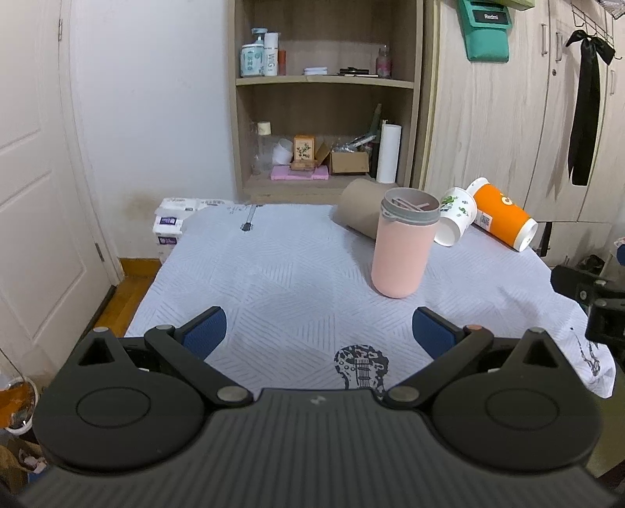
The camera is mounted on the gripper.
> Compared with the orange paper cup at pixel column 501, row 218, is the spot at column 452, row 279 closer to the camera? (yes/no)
Yes
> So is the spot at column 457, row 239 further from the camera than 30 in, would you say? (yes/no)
No
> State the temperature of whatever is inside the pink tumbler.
Can't tell from the photo
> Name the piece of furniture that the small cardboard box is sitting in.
The wooden shelving unit
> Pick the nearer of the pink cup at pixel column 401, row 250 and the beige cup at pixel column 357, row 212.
The pink cup is in front.
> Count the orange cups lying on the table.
One
